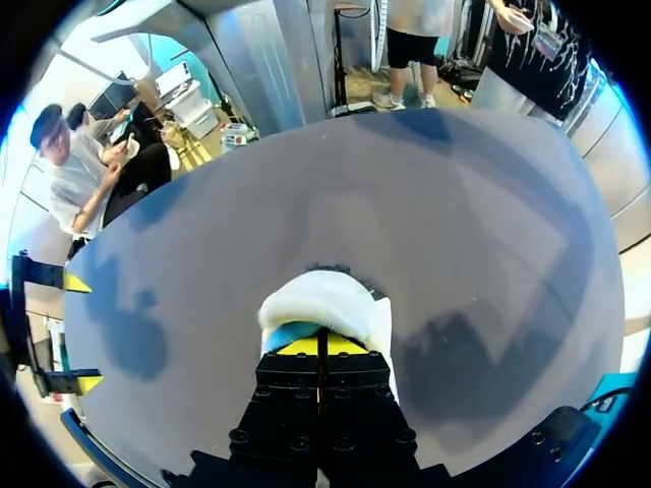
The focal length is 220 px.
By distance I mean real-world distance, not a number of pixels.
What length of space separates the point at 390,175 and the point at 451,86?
7.188ft

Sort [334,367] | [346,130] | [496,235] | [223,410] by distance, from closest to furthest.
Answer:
[334,367] → [223,410] → [496,235] → [346,130]

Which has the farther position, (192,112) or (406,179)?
(192,112)

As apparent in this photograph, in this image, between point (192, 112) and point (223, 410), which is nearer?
point (223, 410)

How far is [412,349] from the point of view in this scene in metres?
0.174

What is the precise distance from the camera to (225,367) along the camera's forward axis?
18.8 cm

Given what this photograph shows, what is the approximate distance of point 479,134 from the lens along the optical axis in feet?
0.786

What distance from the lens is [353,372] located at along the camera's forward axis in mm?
74

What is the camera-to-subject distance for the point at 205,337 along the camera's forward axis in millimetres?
201

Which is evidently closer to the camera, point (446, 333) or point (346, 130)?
point (446, 333)

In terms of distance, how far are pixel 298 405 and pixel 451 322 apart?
17.6 centimetres

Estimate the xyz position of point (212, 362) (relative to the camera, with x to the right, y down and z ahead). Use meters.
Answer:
(-0.124, 0.126, 0.191)

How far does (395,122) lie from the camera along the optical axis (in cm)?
25.8

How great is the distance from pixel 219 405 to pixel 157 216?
0.287 metres

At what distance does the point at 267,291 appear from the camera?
0.208 m

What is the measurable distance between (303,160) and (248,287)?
165 millimetres

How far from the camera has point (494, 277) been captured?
0.590ft

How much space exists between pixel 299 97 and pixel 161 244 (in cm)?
48.9

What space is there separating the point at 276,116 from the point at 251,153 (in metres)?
0.333

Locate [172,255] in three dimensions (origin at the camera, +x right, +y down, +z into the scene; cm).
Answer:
(-20.4, 0.9, 23.8)

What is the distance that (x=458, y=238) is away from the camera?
199 millimetres

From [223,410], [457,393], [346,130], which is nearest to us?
[457,393]

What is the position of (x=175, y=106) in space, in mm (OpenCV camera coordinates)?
(-1123, -1078, 1061)
